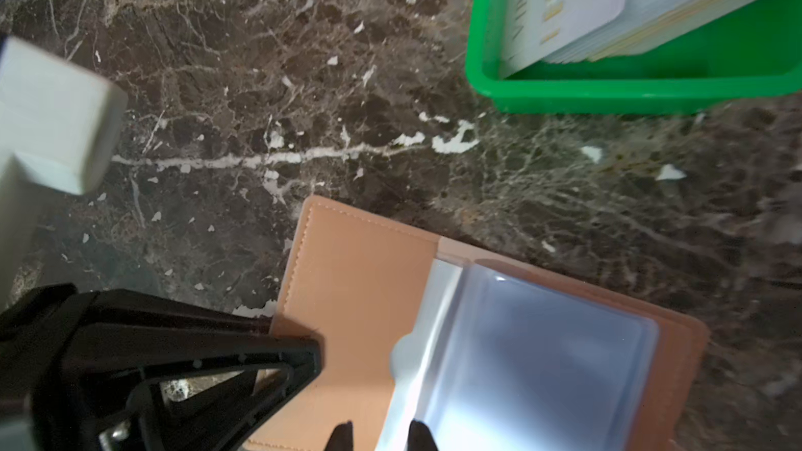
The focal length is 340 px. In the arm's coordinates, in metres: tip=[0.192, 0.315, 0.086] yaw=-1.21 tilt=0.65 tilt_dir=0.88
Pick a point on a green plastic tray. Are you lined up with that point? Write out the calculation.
Green plastic tray: pixel (763, 52)
Where the gripper would land if it went straight down: (423, 379)
Offset right in the image: about 0.123 m
Offset up in the image: about 0.116 m
Image right, in the arm's axes = (cos(yaw), sin(yaw)) = (cos(-1.21), sin(-1.21)) = (0.353, -0.936)
Image up, in the arm's axes = (-sin(yaw), cos(yaw)) = (0.936, 0.353)
Move = offset right * image right + offset up * image up = 0.123 * (0.353, -0.936) + 0.116 * (0.936, 0.353) = (0.152, -0.074) m
Goal = tip + move = (0.192, 0.315) + (0.152, -0.074) = (0.344, 0.241) m
Length of the move = sqrt(0.152^2 + (-0.074)^2) = 0.169 m
Lined up (within 0.02 m)? 0.169 >= 0.02, so no
